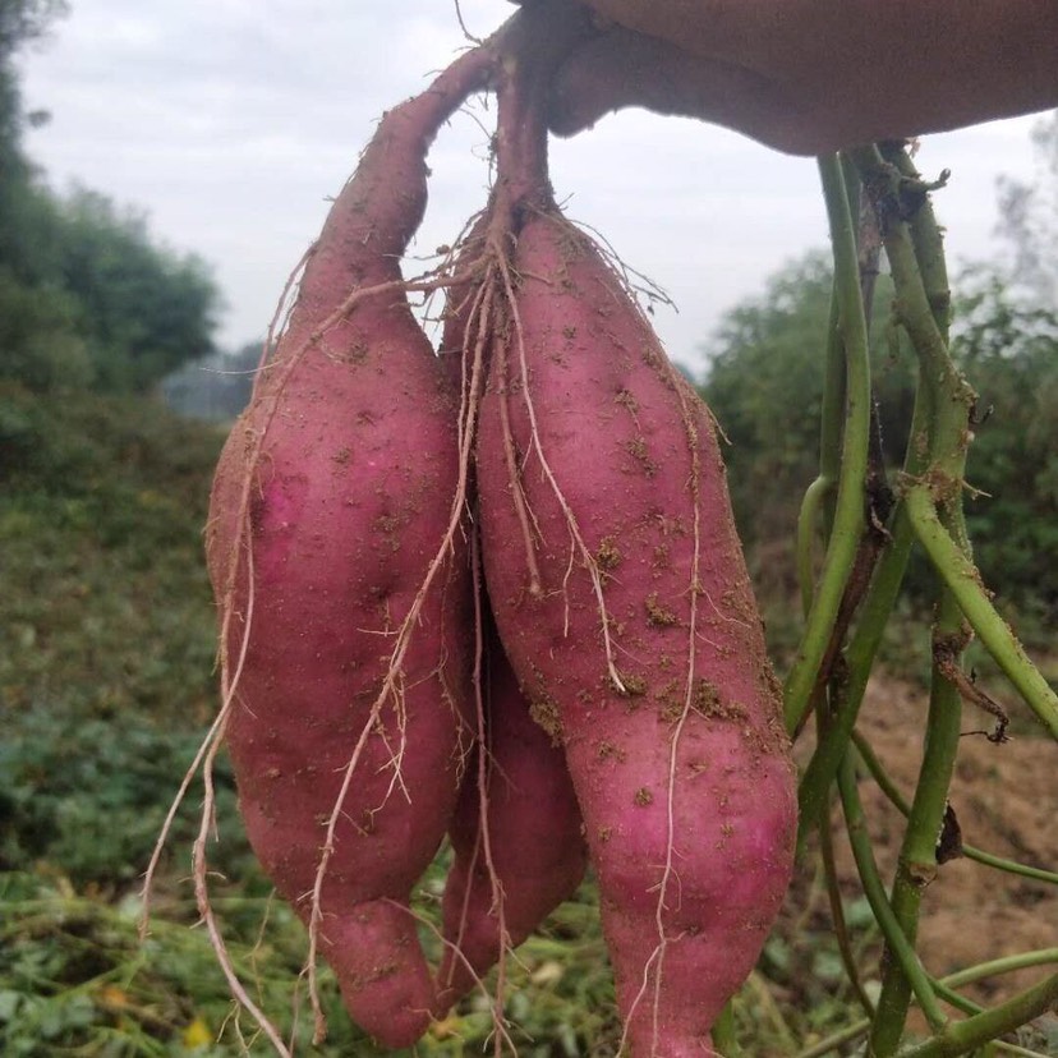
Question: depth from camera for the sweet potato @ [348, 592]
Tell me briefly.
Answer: Roughly 37.6 cm from the viewpoint.

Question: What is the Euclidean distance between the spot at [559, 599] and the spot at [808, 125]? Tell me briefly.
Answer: ~12.5 cm

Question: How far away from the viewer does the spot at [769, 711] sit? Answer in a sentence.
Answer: It's 37.1 cm away.

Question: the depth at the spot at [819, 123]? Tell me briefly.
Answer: About 36.5 cm.

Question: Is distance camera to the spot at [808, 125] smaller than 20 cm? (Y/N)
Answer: N

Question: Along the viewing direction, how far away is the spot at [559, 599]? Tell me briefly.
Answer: About 36.9 cm from the camera.

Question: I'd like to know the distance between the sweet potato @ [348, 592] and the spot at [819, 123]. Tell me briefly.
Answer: ~15.5 cm

